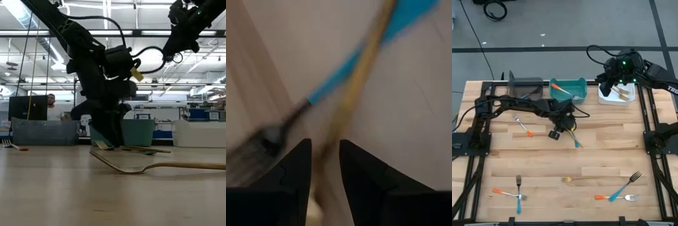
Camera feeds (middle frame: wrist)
In the wrist camera view, aligning the jaws with the blue-handled fork near (348, 72) takes a move of 1.2 centimetres right and 3.8 centimetres up.
The blue-handled fork near (348, 72) lies ahead of the gripper tips, along the gripper axis, by 2.5 centimetres.
